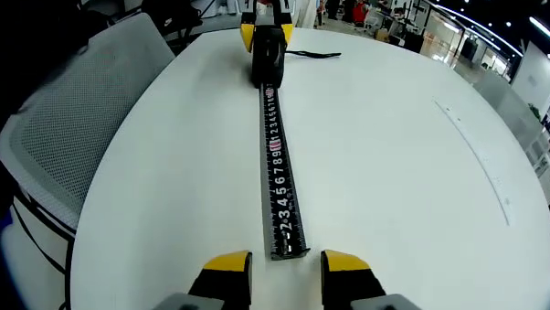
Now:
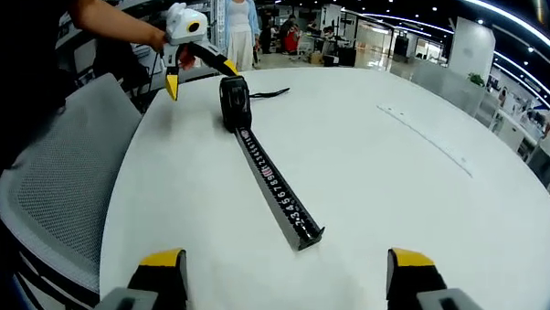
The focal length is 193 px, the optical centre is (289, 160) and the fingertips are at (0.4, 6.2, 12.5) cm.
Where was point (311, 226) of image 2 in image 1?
[297, 238]
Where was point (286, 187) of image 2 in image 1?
[288, 173]
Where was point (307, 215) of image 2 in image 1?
[298, 220]
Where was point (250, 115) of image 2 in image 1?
[282, 72]
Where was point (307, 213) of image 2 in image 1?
[299, 217]
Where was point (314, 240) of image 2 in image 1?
[294, 255]
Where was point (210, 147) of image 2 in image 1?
[227, 101]
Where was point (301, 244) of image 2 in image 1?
[274, 255]
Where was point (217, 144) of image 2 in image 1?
[238, 99]
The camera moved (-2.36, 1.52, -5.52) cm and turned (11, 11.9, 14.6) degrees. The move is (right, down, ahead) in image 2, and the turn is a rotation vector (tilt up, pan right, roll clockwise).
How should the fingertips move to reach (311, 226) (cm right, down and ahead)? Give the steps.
In image 1: (297, 238)
Lens distortion: small
Corrected for the turn = (297, 238) rotated by (-11, -11.9, -14.6) degrees = (282, 285)
Parallax in y = 285 - 226 = 59 px
Pixels from centre = 285 - 160 = 125 px
Depth = (focal length · move down - pixels from centre · move ahead) / parallax = (193 · 1.52 - 125 · (-5.52)) / 59 = (293.36 - (-690)) / 59 = 983.36 / 59 = 16.7 cm
Right of the camera ≈ 2.0 cm
Down from the camera ≈ 6.0 cm
Offset = (right, down, depth) - fingertips = (2.0, 6.0, 16.7) - (0.4, 6.2, 12.5) = (1.6, -0.2, 4.2) cm
If I closed now, would that point be between the fingertips? no
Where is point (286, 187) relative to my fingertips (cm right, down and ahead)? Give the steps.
In image 1: (288, 173)
Lens distortion: small
Corrected for the turn = (288, 173) rotated by (-11, -11.9, -14.6) degrees = (255, 217)
Parallax in x = 255 - 286 = -31 px
Pixels from centre = 255 - 289 = -34 px
Depth = (focal length · move right - pixels from centre · move ahead) / parallax = (193 · (-2.36) - (-34) · (-5.52)) / (-31) = (-455.48 - 187.68) / (-31) = -643.16 / (-31) = 20.7 cm
Right of the camera = (x - centre x) · depth / focal length = (286 - 289) · 20.7 / 193 = -0.3 cm
Down from the camera = (y - centre y) · depth / focal length = (187 - 160) · 20.7 / 193 = 2.9 cm
Offset = (right, down, depth) - fingertips = (-0.3, 2.9, 20.7) - (0.4, 6.2, 12.5) = (-0.7, -3.3, 8.2) cm
If I closed now, would that point be between the fingertips? no
